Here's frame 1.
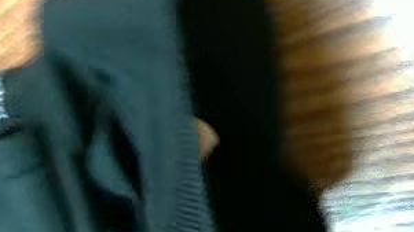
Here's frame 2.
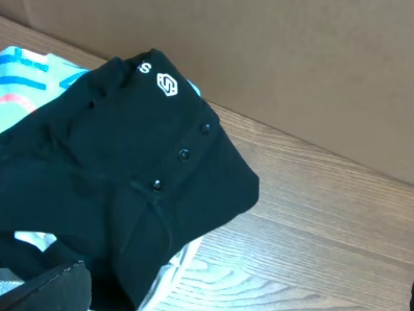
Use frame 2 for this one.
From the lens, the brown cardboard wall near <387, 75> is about 410 millimetres away.
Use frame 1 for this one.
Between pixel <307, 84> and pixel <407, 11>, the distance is 43 millimetres.
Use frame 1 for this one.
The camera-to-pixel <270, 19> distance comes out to 182 millimetres.
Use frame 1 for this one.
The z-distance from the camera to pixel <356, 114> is 177 millimetres.
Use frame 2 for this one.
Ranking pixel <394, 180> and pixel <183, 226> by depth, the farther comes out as pixel <394, 180>.
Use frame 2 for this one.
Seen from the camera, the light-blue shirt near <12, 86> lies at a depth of 342 millimetres.
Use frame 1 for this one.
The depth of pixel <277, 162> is 193 millimetres.
